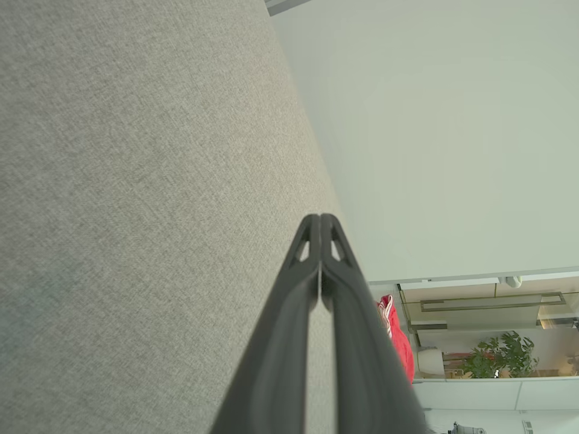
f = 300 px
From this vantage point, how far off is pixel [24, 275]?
11.8 centimeters
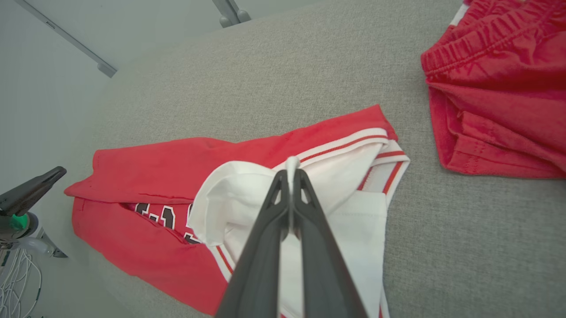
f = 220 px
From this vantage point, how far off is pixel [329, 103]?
20.7 centimeters
